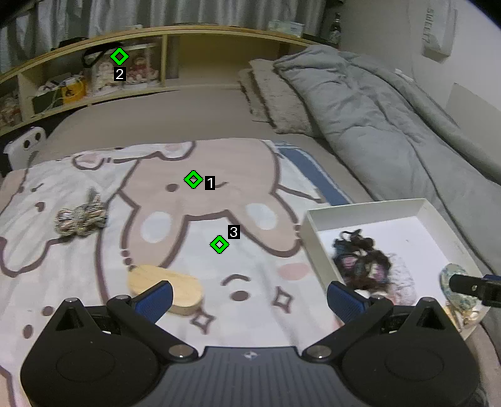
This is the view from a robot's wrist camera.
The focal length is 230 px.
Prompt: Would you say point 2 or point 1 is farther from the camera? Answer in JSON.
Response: {"estimate": "point 2"}

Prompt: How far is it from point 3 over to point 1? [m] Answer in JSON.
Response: {"estimate_m": 0.161}

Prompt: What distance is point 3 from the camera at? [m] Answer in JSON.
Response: {"estimate_m": 0.326}

